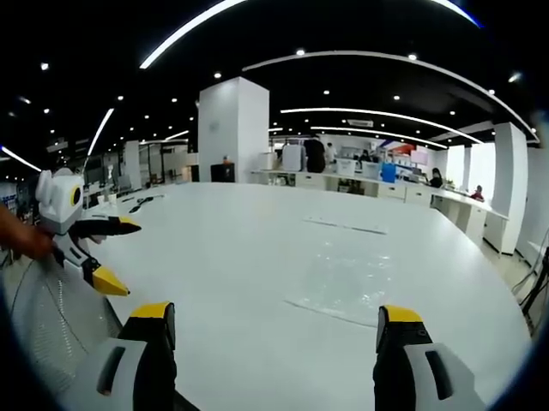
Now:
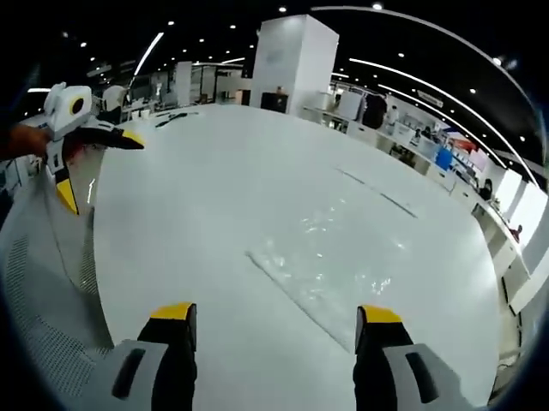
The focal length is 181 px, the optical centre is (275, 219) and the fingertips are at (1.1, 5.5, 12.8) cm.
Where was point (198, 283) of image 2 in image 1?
[261, 332]
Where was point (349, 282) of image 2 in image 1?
[361, 295]
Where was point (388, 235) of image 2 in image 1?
[373, 255]
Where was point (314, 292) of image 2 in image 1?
[343, 308]
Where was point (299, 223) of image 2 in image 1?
[306, 269]
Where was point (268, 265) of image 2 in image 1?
[303, 303]
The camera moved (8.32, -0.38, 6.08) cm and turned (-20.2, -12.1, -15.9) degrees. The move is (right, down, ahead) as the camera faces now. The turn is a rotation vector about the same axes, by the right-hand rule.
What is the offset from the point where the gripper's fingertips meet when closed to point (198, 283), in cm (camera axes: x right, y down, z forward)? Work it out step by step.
Same point in image 1: (261, 332)
Lens distortion: noticeable, but triangulation still works here
With the camera's turn undone = (261, 332) rotated by (20.2, 12.1, 15.9) degrees = (280, 255)
Parallax in x = 280 - 198 = 82 px
Pixels from centre = 280 - 275 = 5 px
Depth = (focal length * move right - pixels from centre * move ahead) / parallax = (181 * 8.32 - 5 * 6.08) / 82 = (1505.92 - 30.4) / 82 = 1475.52 / 82 = 18.0 cm
Right of the camera ≈ -8.6 cm
Down from the camera ≈ 7.2 cm
From the fingertips = (right, down, depth) - fingertips = (-8.6, 7.2, 18.0) - (1.1, 5.5, 12.8) = (-9.7, 1.7, 5.2) cm
Between the fingers? no
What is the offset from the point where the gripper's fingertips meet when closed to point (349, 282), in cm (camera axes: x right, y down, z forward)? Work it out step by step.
Same point in image 1: (361, 295)
Lens distortion: too large to triangulate
Depth ≈ 20.5 cm
Right of the camera ≈ 9.4 cm
Down from the camera ≈ 8.0 cm
From the fingertips = (right, down, depth) - fingertips = (9.4, 8.0, 20.5) - (1.1, 5.5, 12.8) = (8.3, 2.5, 7.7) cm
Between the fingers? no
